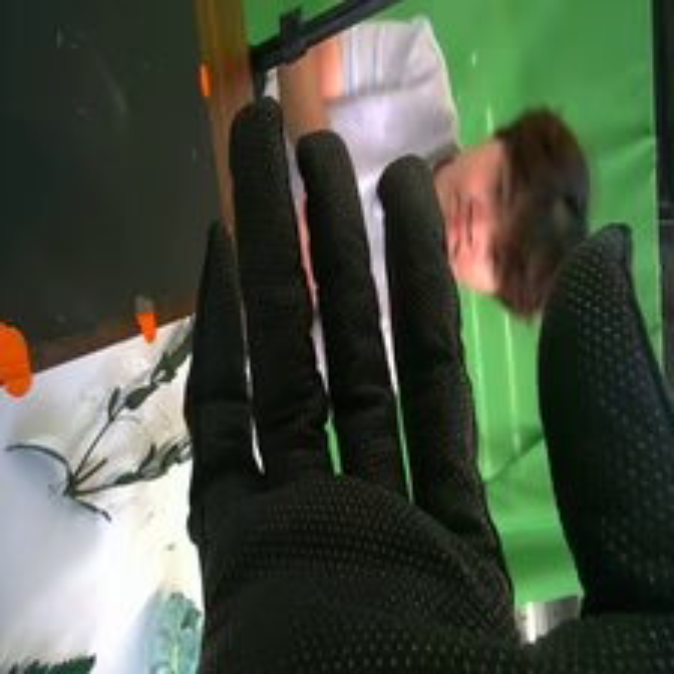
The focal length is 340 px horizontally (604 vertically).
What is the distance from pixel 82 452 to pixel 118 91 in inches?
5.38

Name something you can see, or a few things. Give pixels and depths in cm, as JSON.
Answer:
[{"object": "pale blue-green flower", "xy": [176, 633], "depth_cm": 19.9}, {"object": "leafy sprig", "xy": [76, 479], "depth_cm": 17.1}]

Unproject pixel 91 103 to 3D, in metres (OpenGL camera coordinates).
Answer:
(-0.150, 0.078, -0.203)

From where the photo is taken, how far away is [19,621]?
143 mm

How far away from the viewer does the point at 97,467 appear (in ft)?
0.601

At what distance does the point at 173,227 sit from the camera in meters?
0.265

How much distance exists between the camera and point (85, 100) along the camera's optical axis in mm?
200

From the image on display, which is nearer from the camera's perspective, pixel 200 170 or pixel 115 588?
pixel 115 588

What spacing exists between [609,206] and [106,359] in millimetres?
1413

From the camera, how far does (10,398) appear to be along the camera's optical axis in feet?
0.483

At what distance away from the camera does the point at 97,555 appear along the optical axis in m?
0.178

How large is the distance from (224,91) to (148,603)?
298 mm

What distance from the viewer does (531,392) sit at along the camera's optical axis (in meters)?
1.327

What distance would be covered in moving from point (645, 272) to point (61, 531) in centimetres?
149.7

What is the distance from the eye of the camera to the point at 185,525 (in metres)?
0.245

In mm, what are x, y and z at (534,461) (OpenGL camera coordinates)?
(812, -300, -1415)

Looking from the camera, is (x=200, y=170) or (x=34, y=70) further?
(x=200, y=170)
